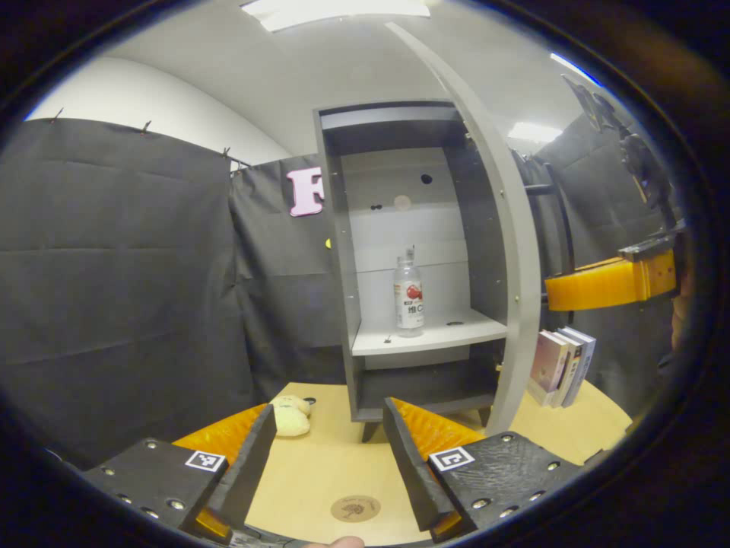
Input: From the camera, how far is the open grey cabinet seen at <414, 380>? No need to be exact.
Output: 68 cm.
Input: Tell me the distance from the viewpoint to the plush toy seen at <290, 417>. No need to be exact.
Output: 56 cm.
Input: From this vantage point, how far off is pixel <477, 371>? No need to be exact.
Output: 65 cm.
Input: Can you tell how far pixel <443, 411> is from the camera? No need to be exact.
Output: 49 cm.
